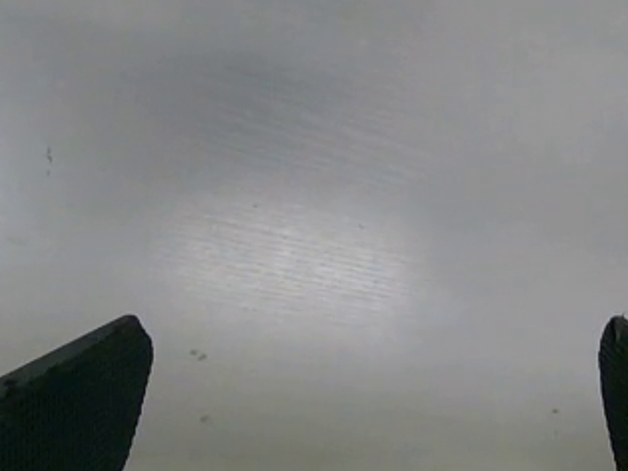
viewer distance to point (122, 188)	33.9 centimetres.
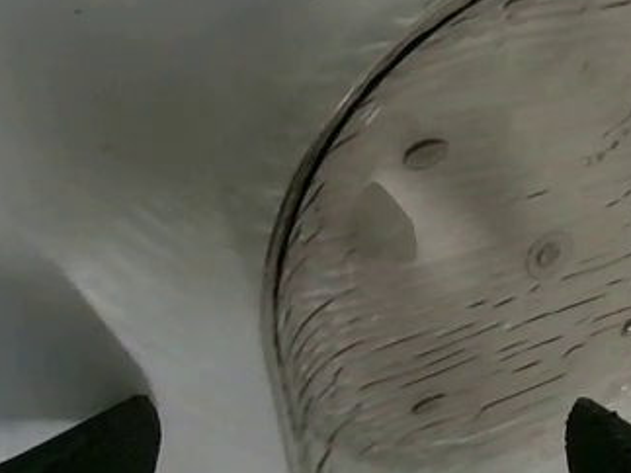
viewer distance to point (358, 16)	12.9 centimetres.
